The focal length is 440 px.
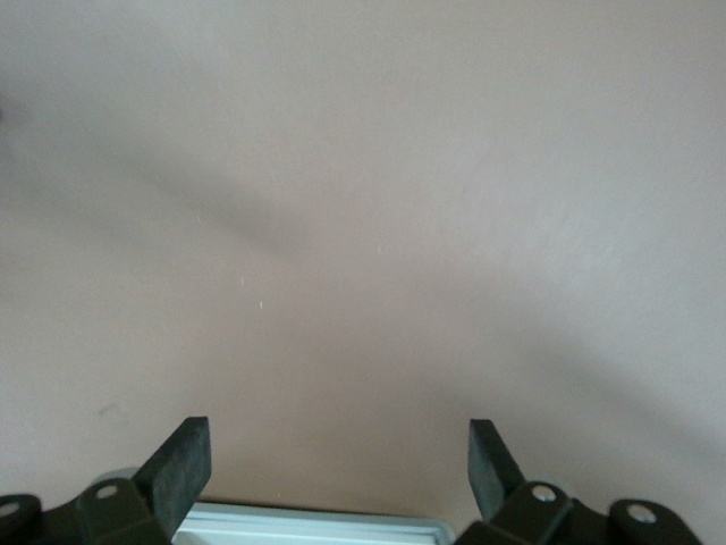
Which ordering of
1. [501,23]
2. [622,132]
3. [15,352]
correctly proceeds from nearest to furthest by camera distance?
[501,23] → [622,132] → [15,352]

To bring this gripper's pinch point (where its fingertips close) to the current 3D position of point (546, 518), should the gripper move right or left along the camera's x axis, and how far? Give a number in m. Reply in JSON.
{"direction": "right", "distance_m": 0.050}

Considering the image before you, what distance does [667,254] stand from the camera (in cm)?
37.9

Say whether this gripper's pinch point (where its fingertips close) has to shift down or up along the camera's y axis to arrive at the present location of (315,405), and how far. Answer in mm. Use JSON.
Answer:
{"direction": "down", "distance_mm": 56}

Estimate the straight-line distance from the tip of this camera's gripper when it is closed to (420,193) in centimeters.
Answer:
23.4

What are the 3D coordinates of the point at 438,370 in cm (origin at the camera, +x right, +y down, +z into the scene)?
(6.5, 8.5, 40.0)

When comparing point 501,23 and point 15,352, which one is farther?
point 15,352

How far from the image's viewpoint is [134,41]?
30.8 cm

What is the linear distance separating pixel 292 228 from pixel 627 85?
283 millimetres

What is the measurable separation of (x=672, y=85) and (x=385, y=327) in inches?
11.65

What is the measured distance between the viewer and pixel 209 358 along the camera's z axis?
0.384 metres

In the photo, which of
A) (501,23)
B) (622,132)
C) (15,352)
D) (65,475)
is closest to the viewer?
(501,23)

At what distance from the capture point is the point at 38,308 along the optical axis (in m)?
0.361

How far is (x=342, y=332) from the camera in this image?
0.383m

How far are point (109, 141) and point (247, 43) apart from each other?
0.416 feet

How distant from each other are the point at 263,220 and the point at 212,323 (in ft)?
0.328

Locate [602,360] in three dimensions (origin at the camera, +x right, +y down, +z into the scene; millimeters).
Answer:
(220, 77, 407)

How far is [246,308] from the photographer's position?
37.2 cm

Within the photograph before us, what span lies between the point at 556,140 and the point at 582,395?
0.239m

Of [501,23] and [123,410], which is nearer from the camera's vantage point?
[501,23]

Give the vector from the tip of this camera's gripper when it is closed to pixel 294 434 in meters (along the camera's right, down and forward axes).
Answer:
(-0.058, 0.085, 0.248)

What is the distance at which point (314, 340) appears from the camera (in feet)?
1.260

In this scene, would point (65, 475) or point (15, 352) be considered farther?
point (65, 475)

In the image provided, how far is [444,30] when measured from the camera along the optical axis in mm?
317

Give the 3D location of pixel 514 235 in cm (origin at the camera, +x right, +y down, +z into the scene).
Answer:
(12.3, -3.5, 36.6)

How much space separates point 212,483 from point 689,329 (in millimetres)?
473

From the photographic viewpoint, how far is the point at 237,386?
39.3 centimetres
